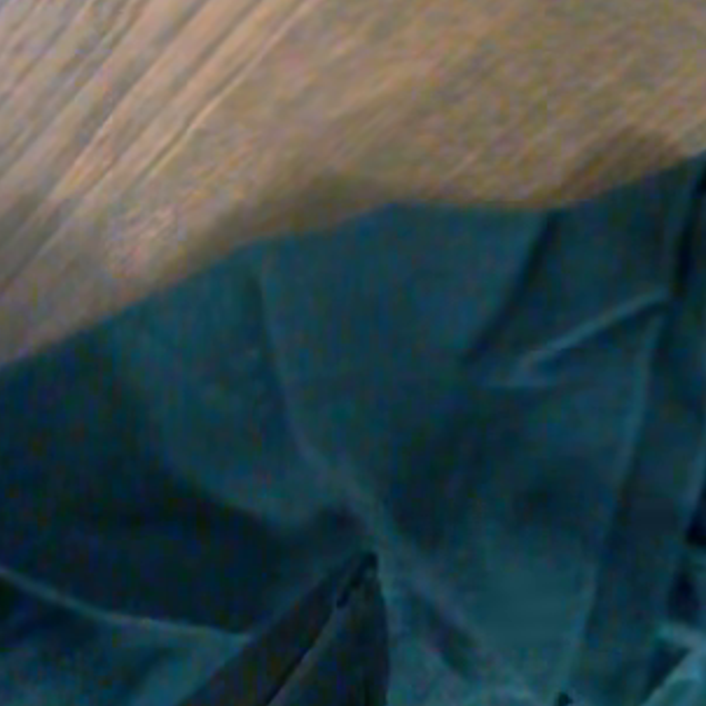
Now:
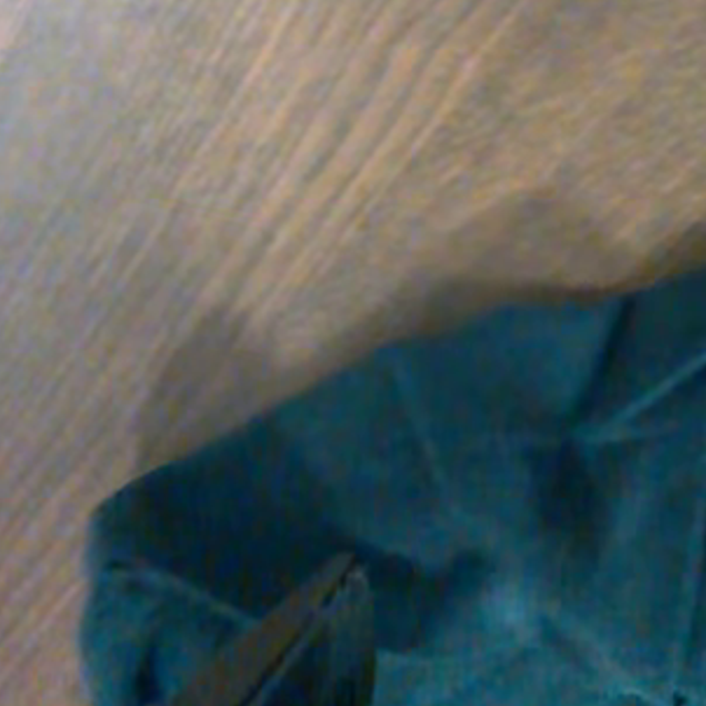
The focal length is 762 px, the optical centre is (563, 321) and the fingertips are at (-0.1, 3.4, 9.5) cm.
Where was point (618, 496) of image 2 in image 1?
[520, 454]
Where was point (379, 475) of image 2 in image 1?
[224, 409]
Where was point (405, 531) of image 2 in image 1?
[251, 480]
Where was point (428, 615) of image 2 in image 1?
[272, 585]
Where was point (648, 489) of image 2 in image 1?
[556, 448]
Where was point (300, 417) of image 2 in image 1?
[133, 330]
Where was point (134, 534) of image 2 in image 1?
out of view
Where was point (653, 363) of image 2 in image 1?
[579, 289]
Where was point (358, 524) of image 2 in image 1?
[193, 469]
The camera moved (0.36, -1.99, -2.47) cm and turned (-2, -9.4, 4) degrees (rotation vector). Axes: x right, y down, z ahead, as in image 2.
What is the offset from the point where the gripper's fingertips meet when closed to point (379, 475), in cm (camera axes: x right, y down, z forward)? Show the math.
Same point in image 1: (224, 409)
Lens distortion: small
Without the rotation = (224, 409) rotated by (2, 9.4, -4) degrees = (371, 396)
Disparity in y = 396 - 475 = -79 px
Pixels from centre = 396 - 321 = 75 px
Depth = (focal length · move down - pixels from centre · move ahead) / disparity = (762 · (-1.99) - 75 · (-2.47)) / (-79) = (-1516.38 - (-185.25)) / (-79) = -1331.13 / (-79) = 16.8 cm
Right of the camera = (x - centre x) · depth / focal length = (379 - 563) · 16.8 / 762 = -4.1 cm
Down from the camera = (y - centre y) · depth / focal length = (475 - 321) · 16.8 / 762 = 3.4 cm
Offset = (right, down, depth) - fingertips = (-4.1, 3.4, 16.8) - (-0.1, 3.4, 9.5) = (-4.0, 0.0, 7.3) cm
Between the fingers? no
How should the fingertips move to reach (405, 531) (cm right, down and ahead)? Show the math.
Same point in image 1: (251, 480)
Lens distortion: small
Without the rotation = (251, 480) rotated by (2, 9.4, -4) degrees = (400, 461)
Disparity in y = 461 - 531 = -70 px
Pixels from centre = 461 - 321 = 140 px
Depth = (focal length · move down - pixels from centre · move ahead) / disparity = (762 · (-1.99) - 140 · (-2.47)) / (-70) = (-1516.38 - (-345.8)) / (-70) = -1170.58 / (-70) = 16.7 cm
Right of the camera = (x - centre x) · depth / focal length = (405 - 563) · 16.7 / 762 = -3.5 cm
Down from the camera = (y - centre y) · depth / focal length = (531 - 321) · 16.7 / 762 = 4.6 cm
Offset = (right, down, depth) - fingertips = (-3.5, 4.6, 16.7) - (-0.1, 3.4, 9.5) = (-3.4, 1.2, 7.2) cm
Between the fingers? no
